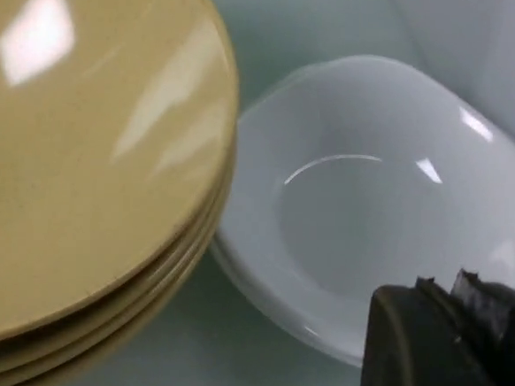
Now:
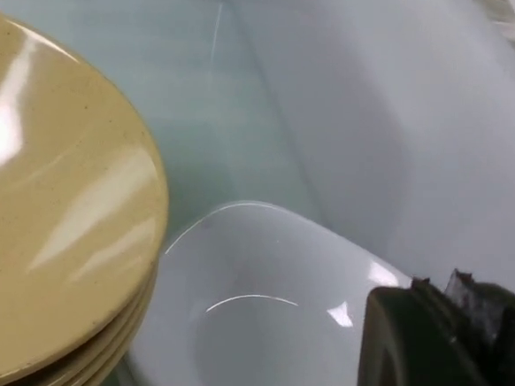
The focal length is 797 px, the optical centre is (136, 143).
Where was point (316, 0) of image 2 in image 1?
out of view
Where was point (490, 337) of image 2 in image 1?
on the gripper
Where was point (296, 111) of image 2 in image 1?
out of view
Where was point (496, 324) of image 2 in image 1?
on the gripper
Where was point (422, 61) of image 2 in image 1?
out of view
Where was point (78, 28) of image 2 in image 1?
out of view
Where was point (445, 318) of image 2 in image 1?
on the gripper
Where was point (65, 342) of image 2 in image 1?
[148, 252]
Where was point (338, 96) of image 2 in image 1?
out of view
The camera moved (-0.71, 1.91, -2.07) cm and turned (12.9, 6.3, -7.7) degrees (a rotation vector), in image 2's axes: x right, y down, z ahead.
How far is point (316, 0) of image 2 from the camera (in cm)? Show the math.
In image 1: out of view, so can't triangulate
Estimated depth ≈ 48.0 cm
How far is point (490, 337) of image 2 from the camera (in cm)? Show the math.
In image 1: it moves with the camera, so can't triangulate
Estimated depth ≈ 9.8 cm
